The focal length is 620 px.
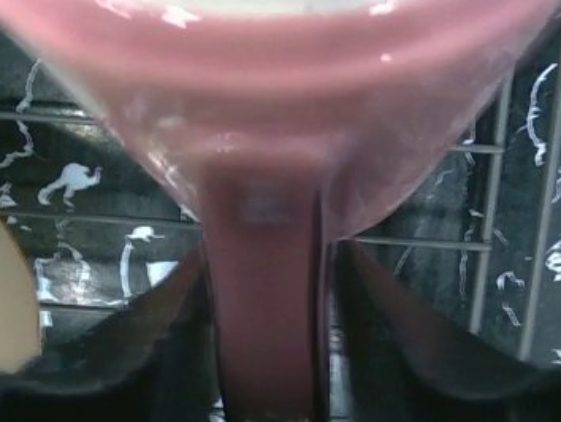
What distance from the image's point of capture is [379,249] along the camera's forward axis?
0.700 ft

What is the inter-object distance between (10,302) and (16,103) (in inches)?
3.24

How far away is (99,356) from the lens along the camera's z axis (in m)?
0.080

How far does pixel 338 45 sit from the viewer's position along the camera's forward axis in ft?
0.275

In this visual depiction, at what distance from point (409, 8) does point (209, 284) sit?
0.198 feet

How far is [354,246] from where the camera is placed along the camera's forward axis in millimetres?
134

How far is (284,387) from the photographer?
117 mm

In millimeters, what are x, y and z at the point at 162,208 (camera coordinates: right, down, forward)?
(-40, -1, 213)

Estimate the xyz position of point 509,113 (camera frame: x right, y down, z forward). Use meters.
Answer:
(0.075, -0.032, 0.201)

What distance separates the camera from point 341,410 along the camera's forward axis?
0.745ft

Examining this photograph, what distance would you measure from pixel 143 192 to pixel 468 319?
0.120 meters

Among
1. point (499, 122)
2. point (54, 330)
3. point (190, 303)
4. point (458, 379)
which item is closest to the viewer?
point (458, 379)

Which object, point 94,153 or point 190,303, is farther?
point 94,153

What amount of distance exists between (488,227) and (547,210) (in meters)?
0.020

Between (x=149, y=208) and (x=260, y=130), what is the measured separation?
0.129 metres

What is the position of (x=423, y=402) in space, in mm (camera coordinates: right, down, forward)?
(14, 19, 62)

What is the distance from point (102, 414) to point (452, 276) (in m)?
0.176

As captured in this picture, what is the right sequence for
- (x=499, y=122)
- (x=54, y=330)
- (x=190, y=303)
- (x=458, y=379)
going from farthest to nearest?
(x=54, y=330), (x=499, y=122), (x=190, y=303), (x=458, y=379)

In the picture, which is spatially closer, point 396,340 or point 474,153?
point 396,340

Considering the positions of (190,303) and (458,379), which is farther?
(190,303)

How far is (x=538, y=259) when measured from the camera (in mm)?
212

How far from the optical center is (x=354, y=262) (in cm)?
12.5

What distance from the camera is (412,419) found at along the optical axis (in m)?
0.067
